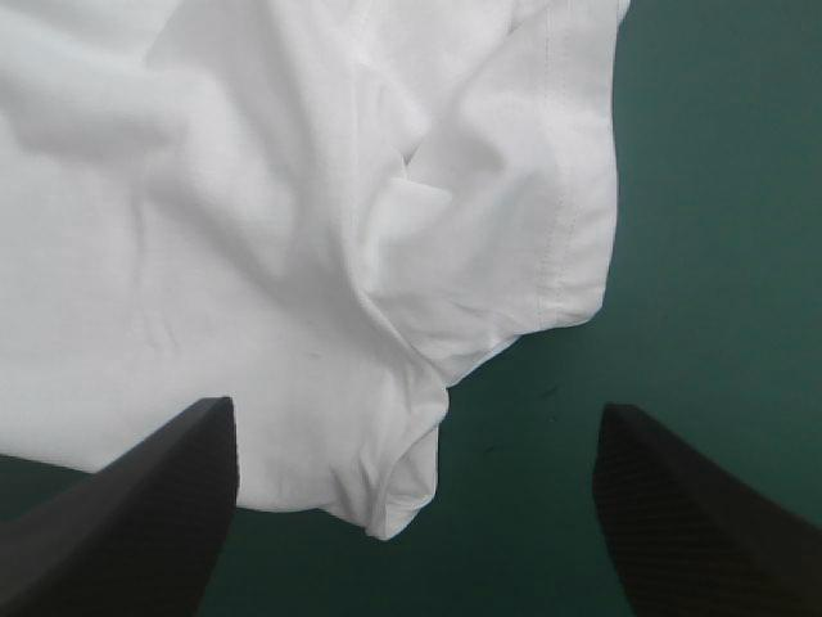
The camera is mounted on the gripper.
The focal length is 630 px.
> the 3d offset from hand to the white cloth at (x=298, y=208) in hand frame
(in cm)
left by 4.3 centimeters, then up by 1.4 centimeters, then forward by 12.6 centimeters
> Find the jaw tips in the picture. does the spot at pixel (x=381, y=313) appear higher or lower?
higher
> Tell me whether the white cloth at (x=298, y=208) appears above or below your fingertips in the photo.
above
